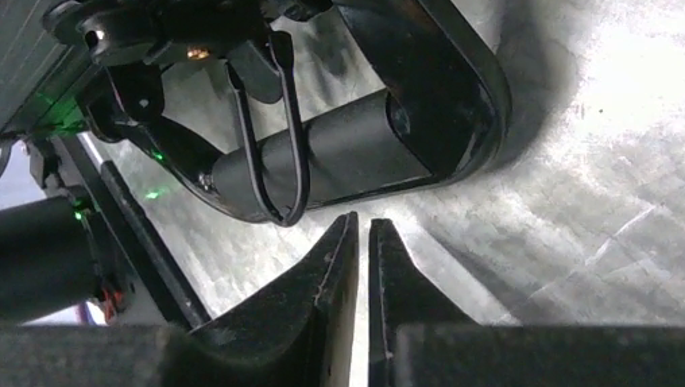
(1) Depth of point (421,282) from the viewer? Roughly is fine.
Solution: Maybe 0.10 m.
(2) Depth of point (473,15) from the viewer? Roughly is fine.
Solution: Maybe 0.13 m.
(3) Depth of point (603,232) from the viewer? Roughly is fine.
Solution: Maybe 0.12 m.
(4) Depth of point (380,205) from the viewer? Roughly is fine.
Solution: Maybe 0.17 m.
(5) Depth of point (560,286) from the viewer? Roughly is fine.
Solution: Maybe 0.13 m.
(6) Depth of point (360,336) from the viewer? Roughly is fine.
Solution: Maybe 0.07 m.
